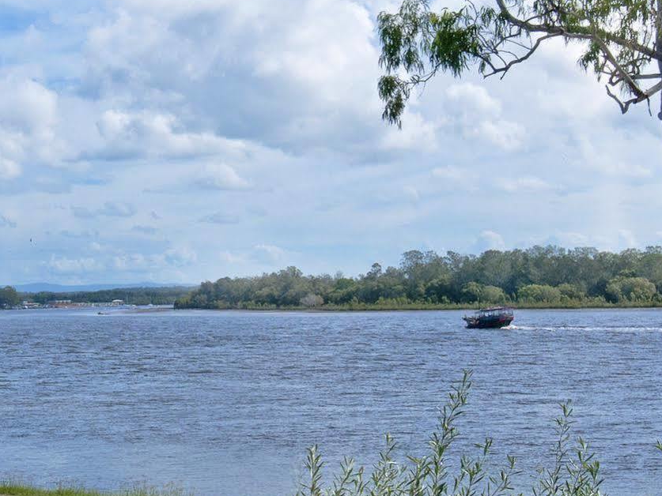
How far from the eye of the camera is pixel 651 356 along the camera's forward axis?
70.9 metres

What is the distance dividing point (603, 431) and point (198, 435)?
1145 cm

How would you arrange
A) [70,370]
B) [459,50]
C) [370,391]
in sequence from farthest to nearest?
[70,370], [370,391], [459,50]

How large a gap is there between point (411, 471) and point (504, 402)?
38360 millimetres

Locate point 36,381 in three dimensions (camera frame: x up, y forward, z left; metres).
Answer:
(-6.77, 59.84, 14.94)

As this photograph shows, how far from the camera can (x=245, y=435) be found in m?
34.2

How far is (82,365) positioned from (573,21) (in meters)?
64.0

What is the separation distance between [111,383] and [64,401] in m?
10.2

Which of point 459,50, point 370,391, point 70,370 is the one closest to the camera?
point 459,50

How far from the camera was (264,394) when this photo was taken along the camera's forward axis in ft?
161

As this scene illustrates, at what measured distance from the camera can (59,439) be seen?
33.8 meters

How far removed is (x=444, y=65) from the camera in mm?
12806

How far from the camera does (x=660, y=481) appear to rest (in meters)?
24.7

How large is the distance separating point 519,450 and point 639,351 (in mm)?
48119

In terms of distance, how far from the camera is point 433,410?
42.0m

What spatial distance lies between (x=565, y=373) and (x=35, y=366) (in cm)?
3267

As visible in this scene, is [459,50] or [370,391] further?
[370,391]

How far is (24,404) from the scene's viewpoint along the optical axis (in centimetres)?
4630

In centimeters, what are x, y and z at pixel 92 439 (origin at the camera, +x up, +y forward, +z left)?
(-548, 3381, 683)

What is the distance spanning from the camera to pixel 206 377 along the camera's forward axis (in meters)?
59.3

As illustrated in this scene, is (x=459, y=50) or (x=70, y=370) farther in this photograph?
(x=70, y=370)

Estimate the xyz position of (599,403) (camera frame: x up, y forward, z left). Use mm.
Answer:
(-5530, 43670, -9485)
